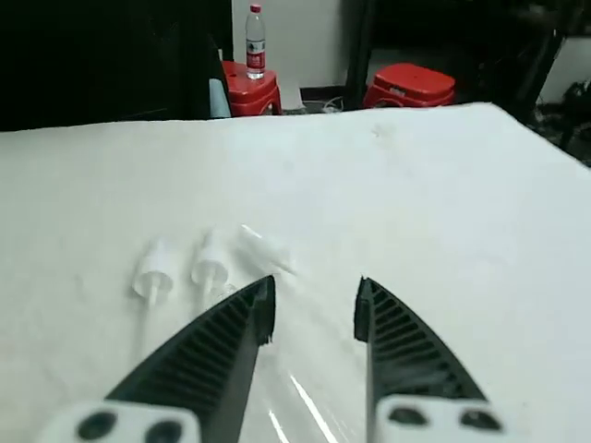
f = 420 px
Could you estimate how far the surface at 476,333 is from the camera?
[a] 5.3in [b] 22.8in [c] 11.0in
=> [c]
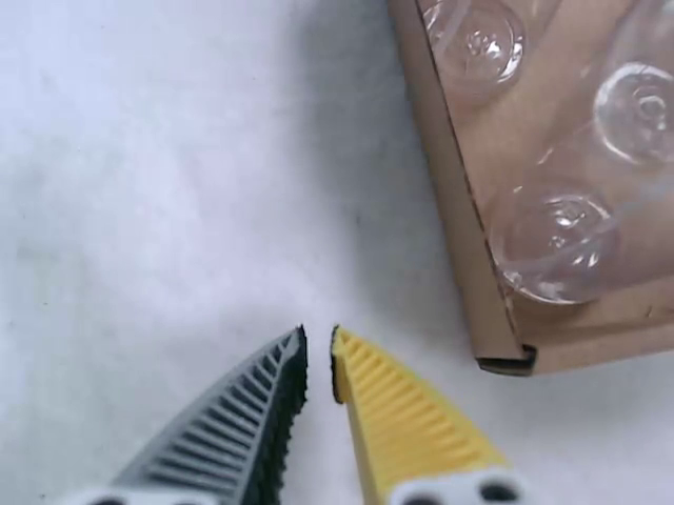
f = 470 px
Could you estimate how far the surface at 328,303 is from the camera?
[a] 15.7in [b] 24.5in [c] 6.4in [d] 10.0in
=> [c]
